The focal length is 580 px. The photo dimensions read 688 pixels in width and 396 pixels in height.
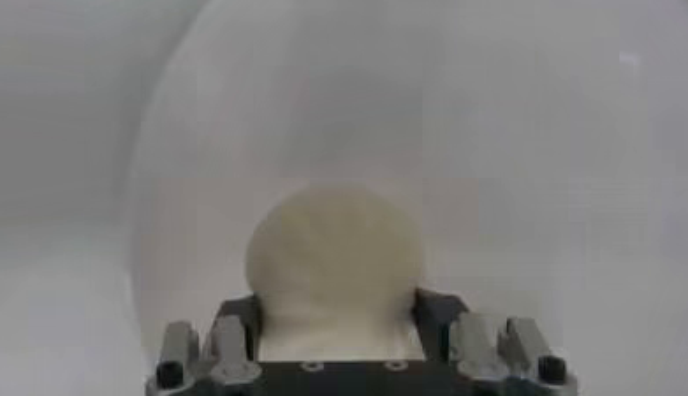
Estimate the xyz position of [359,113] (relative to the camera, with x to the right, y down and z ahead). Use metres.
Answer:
(0.007, -0.040, 0.273)

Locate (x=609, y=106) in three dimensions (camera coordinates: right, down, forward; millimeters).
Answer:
(135, -47, 300)

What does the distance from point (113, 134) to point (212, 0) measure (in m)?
0.07

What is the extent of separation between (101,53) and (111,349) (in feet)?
0.44

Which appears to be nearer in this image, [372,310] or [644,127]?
[372,310]

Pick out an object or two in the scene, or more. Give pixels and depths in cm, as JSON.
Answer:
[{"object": "plate", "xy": [592, 104], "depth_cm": 29.8}]

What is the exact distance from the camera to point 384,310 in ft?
0.74

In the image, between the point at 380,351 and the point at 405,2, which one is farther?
the point at 405,2

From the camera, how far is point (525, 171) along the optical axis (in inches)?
11.63

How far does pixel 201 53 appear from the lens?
0.25 meters

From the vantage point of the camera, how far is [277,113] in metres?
0.26

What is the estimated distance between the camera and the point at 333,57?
267 mm

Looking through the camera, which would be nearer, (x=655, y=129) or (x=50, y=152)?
(x=50, y=152)

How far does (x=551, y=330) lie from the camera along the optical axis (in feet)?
1.01

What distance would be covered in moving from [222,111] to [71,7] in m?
0.08

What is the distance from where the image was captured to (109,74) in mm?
250

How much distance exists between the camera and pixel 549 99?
0.962ft

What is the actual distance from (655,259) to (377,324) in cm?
17.7
